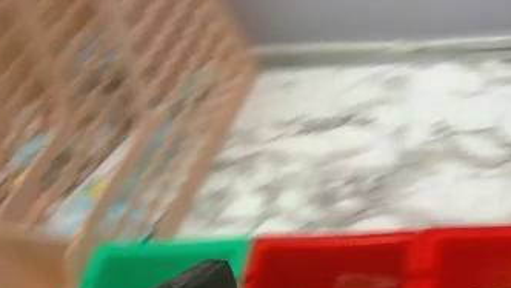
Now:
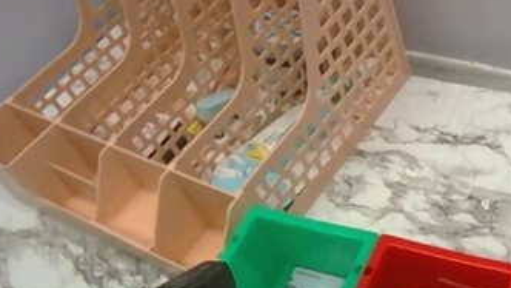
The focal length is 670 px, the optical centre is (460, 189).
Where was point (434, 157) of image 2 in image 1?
[304, 149]
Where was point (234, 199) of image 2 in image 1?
[72, 244]
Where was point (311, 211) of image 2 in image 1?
[176, 239]
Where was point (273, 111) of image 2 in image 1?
[107, 143]
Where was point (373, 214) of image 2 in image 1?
[247, 225]
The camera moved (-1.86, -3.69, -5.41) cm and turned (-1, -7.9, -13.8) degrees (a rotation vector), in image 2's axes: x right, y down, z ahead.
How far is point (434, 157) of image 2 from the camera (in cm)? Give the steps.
Match in image 1: (304, 149)
Lens distortion: small
Without the rotation = (304, 149) rotated by (1, 7.9, 13.8) degrees = (413, 114)
Shift in y = 114 - 157 = -43 px
Pixels from centre = 114 - 189 = -75 px
Depth = (focal length × move down - pixels from centre × move ahead) / shift = (670 × (-3.69) - (-75) × (-5.41)) / (-43) = (-2472.3 - 405.75) / (-43) = -2878.05 / (-43) = 66.9 cm
